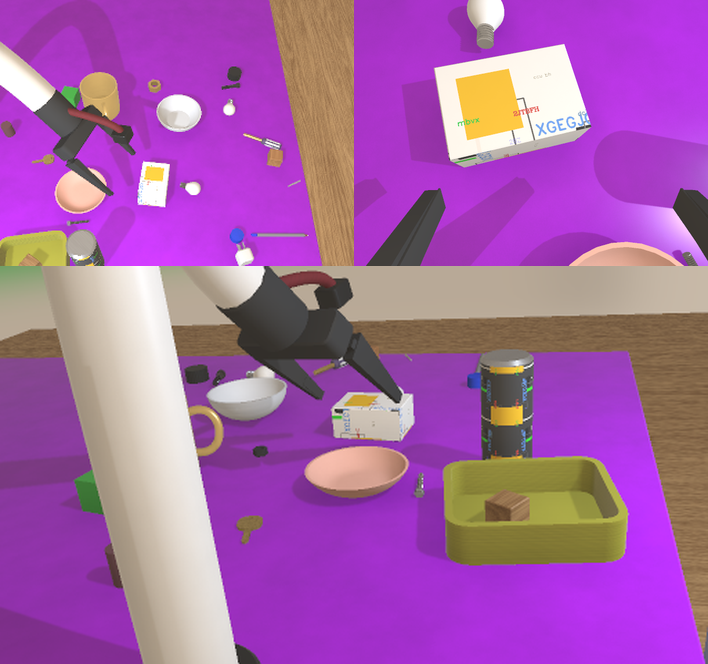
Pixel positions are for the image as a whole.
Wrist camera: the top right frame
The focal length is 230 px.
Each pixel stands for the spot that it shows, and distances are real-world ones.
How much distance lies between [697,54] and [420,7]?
260 mm

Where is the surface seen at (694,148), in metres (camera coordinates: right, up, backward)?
(0.137, -0.013, -0.189)

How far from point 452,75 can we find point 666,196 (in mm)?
181

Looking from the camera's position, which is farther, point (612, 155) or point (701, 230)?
point (612, 155)

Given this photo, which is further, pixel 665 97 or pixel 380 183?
pixel 665 97

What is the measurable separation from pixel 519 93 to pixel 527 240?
0.10 m

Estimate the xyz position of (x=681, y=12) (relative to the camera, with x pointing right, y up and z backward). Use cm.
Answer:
(15.0, 11.9, -22.4)

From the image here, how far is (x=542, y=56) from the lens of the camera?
6.07 inches

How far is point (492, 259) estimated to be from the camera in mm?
158

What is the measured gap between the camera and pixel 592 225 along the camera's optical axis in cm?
16.8

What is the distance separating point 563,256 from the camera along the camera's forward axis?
6.35 inches

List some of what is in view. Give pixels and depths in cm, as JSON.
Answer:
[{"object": "bulb", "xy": [486, 19], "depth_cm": 17.9}, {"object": "box", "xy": [509, 104], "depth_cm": 14.4}]

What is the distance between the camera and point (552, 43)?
0.675ft

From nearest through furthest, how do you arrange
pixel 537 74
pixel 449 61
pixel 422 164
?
pixel 537 74, pixel 422 164, pixel 449 61

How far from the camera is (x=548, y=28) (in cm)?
20.9

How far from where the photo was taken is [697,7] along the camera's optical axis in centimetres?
22.7

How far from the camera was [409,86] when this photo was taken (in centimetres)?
18.6

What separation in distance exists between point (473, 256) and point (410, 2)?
22.2 centimetres
